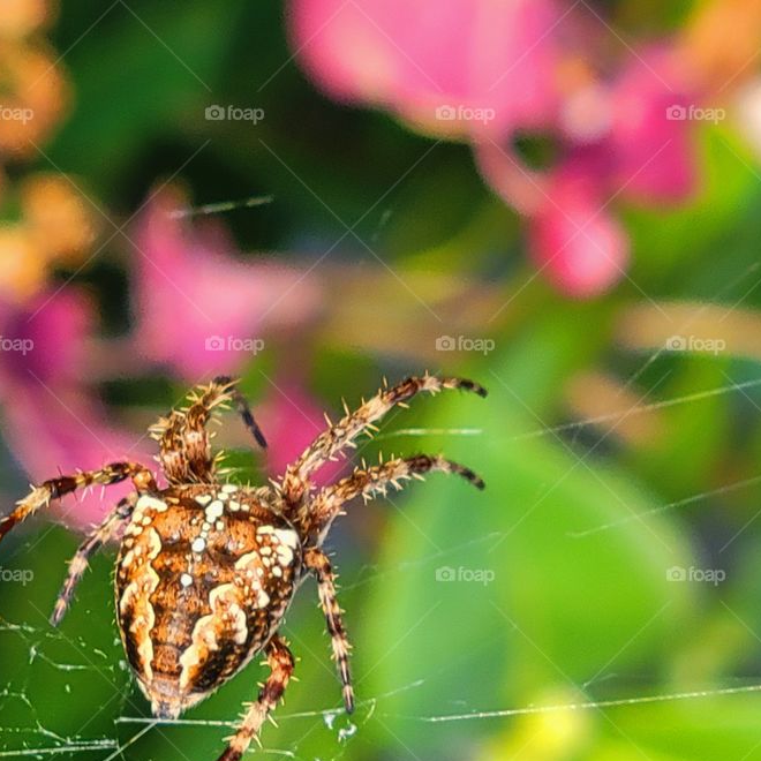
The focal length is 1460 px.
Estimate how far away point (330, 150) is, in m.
0.085
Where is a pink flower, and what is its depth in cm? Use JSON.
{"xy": [52, 396], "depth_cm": 7.5}
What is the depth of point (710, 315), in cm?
8.0
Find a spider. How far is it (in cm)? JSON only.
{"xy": [227, 557], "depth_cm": 6.9}
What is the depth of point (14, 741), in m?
0.077
